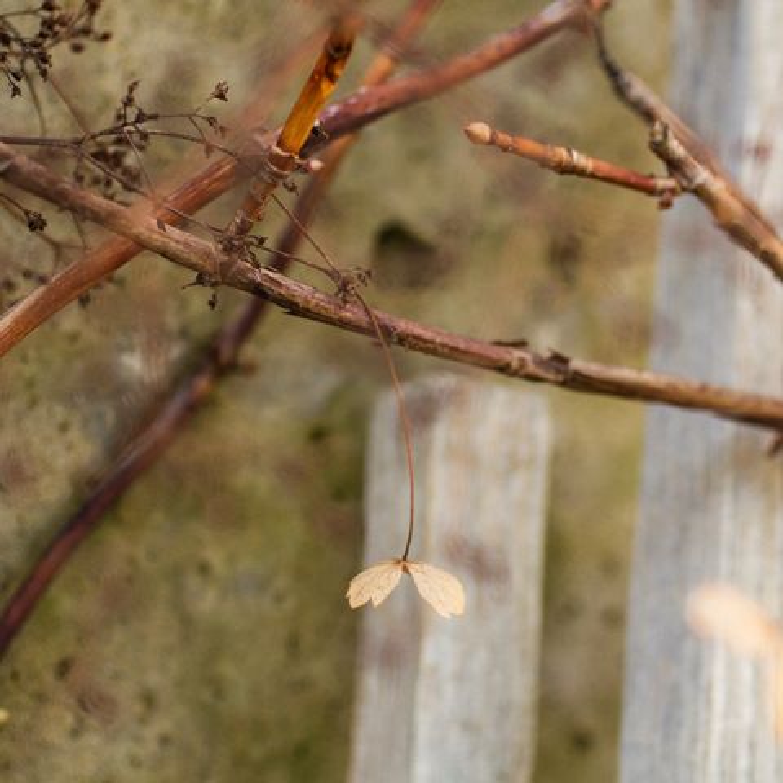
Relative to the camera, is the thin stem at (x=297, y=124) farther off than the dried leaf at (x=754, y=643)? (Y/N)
N
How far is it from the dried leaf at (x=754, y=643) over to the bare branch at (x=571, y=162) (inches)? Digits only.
4
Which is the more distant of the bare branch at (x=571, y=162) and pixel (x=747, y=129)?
pixel (x=747, y=129)
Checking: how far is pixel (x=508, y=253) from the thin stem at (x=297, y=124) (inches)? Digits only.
6
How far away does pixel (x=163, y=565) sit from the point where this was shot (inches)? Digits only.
14
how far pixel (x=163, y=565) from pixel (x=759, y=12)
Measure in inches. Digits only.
6
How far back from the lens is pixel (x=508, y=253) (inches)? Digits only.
16
